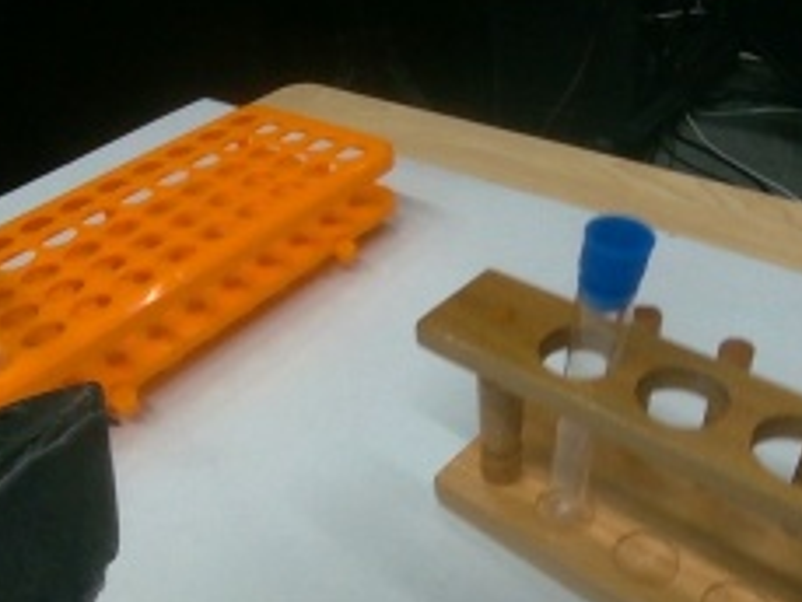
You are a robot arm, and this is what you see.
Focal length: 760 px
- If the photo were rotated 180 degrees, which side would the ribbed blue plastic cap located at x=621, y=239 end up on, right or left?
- left
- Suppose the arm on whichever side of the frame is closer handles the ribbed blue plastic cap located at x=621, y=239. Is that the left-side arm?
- no
